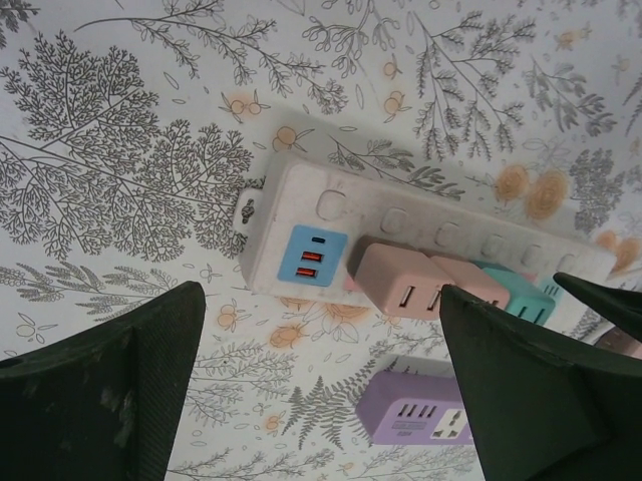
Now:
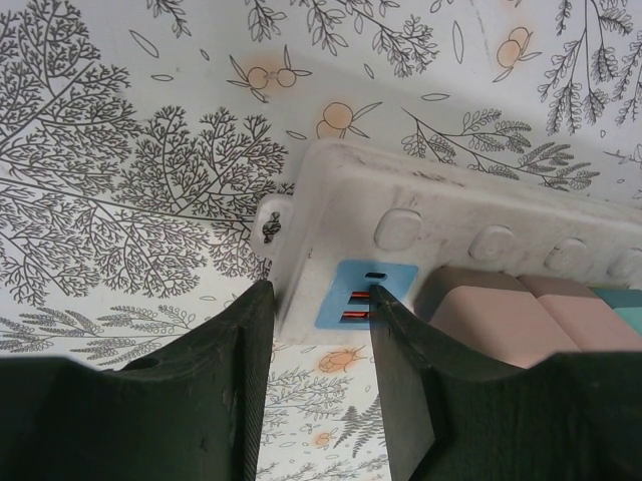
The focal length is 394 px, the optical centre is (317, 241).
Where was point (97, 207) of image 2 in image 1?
[121, 184]
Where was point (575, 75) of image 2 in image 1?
[435, 123]
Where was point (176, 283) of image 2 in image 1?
[166, 250]
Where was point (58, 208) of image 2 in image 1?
[95, 182]
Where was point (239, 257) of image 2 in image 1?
[215, 232]
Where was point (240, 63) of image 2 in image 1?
[227, 97]
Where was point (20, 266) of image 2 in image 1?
[57, 224]
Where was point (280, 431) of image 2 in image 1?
[235, 409]
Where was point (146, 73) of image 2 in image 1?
[169, 98]
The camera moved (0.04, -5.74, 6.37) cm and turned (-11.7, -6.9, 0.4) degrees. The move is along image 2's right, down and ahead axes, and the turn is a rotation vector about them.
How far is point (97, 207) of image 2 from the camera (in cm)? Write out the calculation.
Match in image 1: (121, 184)
Lens distortion: small
With the camera's turn undone = (121, 184) rotated by (11.7, 6.9, -0.4) degrees = (168, 105)
Parallax in y = 105 - 207 = -102 px
Pixels from centre = 105 - 241 = -136 px
Depth = (focal length * move down - pixels from centre * move ahead) / parallax = (394 * (-5.74) - (-136) * 6.37) / (-102) = (-2261.56 - (-866.32)) / (-102) = -1395.24 / (-102) = 13.7 cm
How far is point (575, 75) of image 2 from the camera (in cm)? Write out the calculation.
Match in image 1: (435, 123)
Lens distortion: small
With the camera's turn undone = (435, 123) rotated by (11.7, 6.9, -0.4) degrees = (502, 19)
Parallax in x = 502 - 575 = -73 px
Pixels from centre = 502 - 317 = 185 px
Depth = (focal length * move right - pixels from centre * move ahead) / parallax = (394 * 0.04 - 185 * 6.37) / (-73) = (15.76 - 1178.45) / (-73) = -1162.69 / (-73) = 15.9 cm
